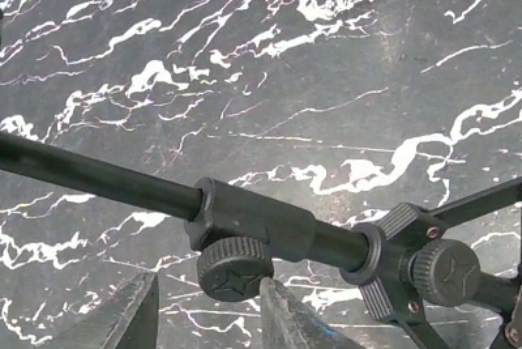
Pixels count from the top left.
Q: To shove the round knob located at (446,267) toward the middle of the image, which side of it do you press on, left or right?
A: Right
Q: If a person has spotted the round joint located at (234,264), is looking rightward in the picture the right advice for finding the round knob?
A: Yes
